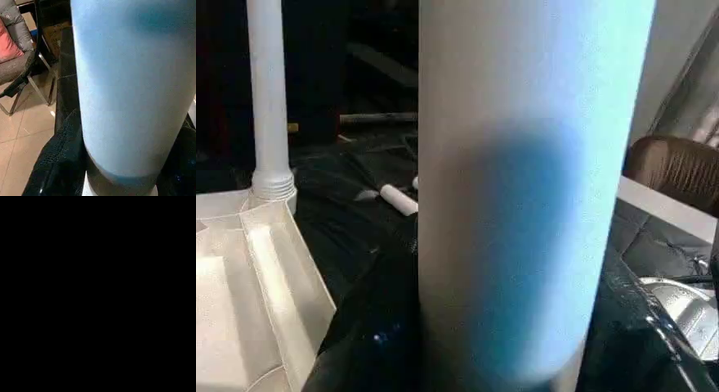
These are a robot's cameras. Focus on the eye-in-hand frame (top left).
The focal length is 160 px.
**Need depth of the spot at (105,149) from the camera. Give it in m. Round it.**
0.07 metres from the camera.

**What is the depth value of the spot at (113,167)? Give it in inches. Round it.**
About 3 inches from the camera.

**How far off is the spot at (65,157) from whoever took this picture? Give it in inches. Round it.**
I'd estimate 3 inches.

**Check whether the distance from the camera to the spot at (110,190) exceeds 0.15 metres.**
nope

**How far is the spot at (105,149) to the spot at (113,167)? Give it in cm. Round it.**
That's roughly 1 centimetre.

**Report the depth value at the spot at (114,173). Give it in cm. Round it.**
Maybe 7 centimetres.

